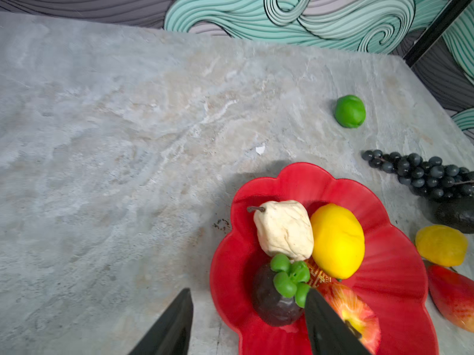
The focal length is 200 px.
If the avocado at 469,215 slid sideways at a constant speed, which way, left or right, would get it out of the photo sooner?
A) left B) right
Answer: B
Does hugging the left side of the frame give less or more clearance from the avocado at 469,215 than hugging the right side?
A) less B) more
Answer: B
